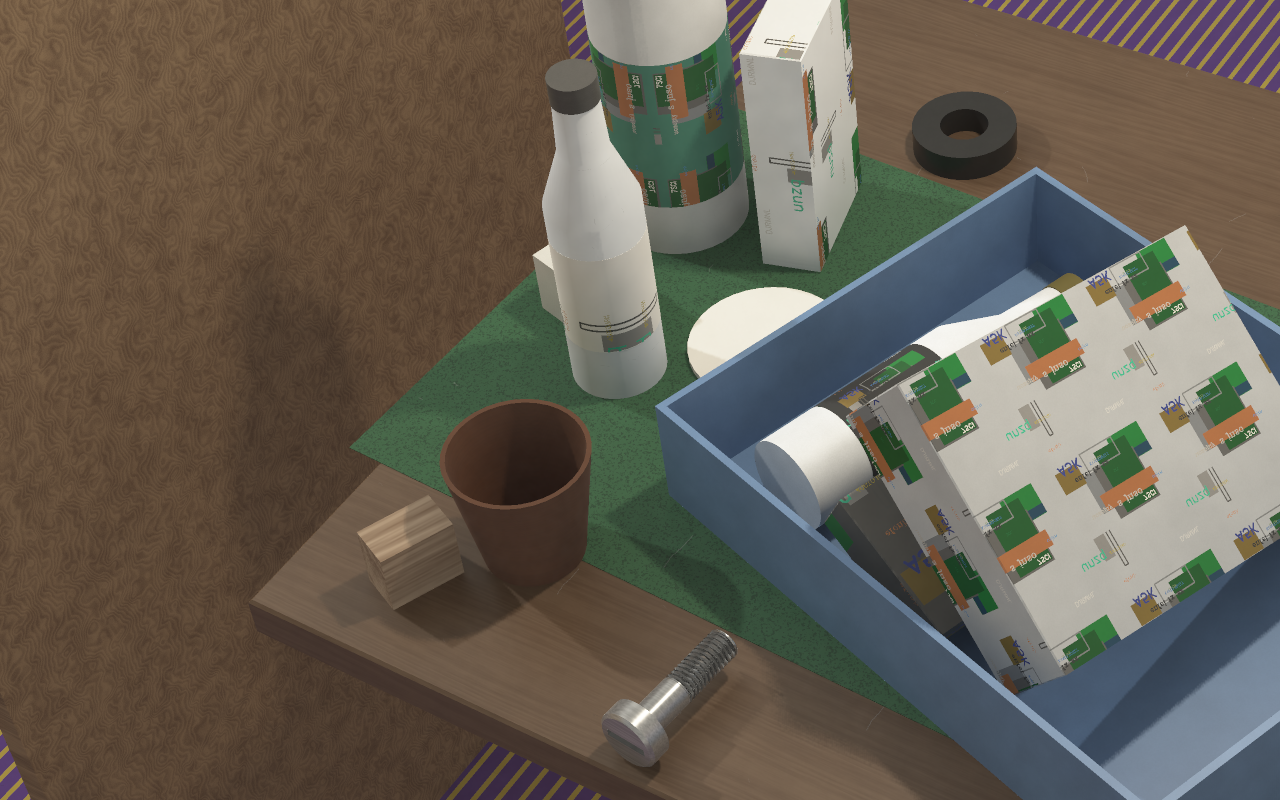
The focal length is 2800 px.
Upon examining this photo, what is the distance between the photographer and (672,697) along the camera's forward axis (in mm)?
1530

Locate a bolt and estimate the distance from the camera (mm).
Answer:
(665, 702), 1528 mm

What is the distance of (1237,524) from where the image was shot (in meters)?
1.512

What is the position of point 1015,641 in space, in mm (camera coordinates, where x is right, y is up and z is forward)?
(197, -126, 1468)

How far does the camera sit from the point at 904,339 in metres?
1.734

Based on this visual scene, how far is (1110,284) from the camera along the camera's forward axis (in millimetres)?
1525

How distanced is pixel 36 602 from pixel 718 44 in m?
0.630

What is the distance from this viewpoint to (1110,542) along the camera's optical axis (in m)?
1.478

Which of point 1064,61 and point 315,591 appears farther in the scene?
point 1064,61

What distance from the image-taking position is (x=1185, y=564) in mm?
1492

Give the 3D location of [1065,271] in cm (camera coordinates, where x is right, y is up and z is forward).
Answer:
(26.7, 8.1, 175.9)

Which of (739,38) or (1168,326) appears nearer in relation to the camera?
(1168,326)

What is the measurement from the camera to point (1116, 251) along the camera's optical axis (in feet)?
5.577

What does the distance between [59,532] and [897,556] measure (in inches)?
26.73

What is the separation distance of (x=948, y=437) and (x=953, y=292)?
0.974ft

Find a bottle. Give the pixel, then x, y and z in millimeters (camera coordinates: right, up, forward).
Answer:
[599, 245], at (-24, 91, 1650)

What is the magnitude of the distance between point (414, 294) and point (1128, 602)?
88.9 centimetres

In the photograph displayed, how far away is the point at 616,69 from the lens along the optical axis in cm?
173.3

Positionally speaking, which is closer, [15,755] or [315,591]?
[315,591]
